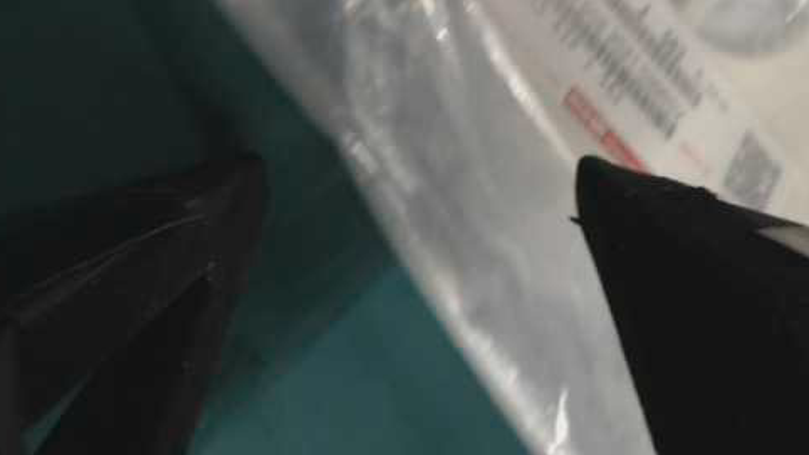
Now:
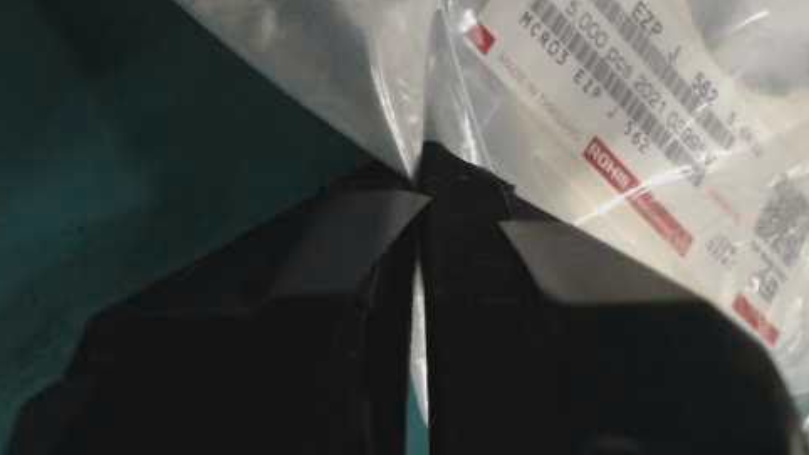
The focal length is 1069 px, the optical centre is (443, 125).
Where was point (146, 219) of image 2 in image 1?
[172, 134]
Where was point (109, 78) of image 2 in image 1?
[138, 0]
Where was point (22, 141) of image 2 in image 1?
[59, 55]
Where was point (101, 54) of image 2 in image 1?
out of view
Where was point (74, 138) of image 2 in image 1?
[106, 54]
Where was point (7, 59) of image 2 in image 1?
out of view
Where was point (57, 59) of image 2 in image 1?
out of view
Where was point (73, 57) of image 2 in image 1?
out of view
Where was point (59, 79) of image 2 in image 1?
out of view
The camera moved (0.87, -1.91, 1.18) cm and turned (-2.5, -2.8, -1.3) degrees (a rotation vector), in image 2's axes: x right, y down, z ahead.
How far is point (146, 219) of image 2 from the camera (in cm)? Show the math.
In image 1: (172, 134)
Lens distortion: small
Without the rotation = (172, 134) rotated by (2.5, 2.8, 1.3) degrees = (227, 82)
Disparity in y = 82 − 219 = -137 px
Pixels from centre = 82 − 125 = -43 px
Depth = (focal length × move down − pixels from centre × move ahead) ÷ disparity = (1069 × (-1.91) − (-43) × 1.18) ÷ (-137) = (-2041.79 − (-50.74)) ÷ (-137) = -1991.05 ÷ (-137) = 14.5 cm
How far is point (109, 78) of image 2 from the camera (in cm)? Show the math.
In image 1: (138, 0)
Lens distortion: small
Without the rotation = (138, 0) rotated by (2.5, 2.8, 1.3) degrees = (195, -52)
Disparity in y = -52 − 78 = -130 px
Pixels from centre = -52 − 125 = -177 px
Depth = (focal length × move down − pixels from centre × move ahead) ÷ disparity = (1069 × (-1.91) − (-177) × 1.18) ÷ (-130) = (-2041.79 − (-208.86)) ÷ (-130) = -1832.93 ÷ (-130) = 14.1 cm
